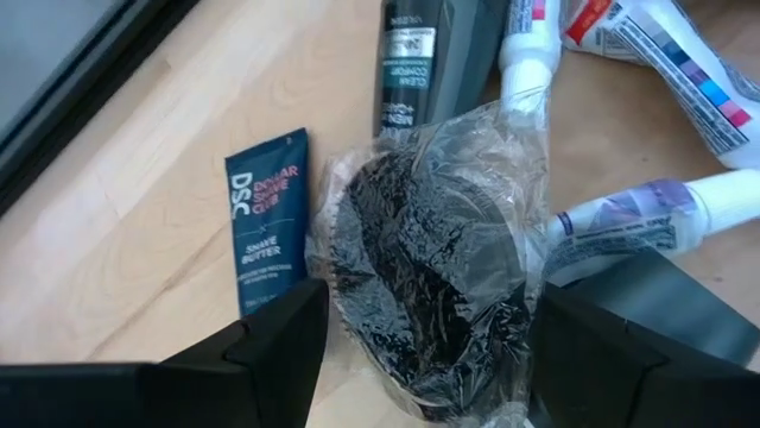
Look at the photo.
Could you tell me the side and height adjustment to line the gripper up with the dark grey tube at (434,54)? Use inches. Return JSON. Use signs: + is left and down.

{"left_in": -0.3, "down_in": -2.5}

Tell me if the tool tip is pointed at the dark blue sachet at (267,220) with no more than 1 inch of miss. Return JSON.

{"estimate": false}

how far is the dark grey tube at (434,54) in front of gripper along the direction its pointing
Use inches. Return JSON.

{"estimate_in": 1.6}

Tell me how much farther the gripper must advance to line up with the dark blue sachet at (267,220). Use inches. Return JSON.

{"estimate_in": 2.0}

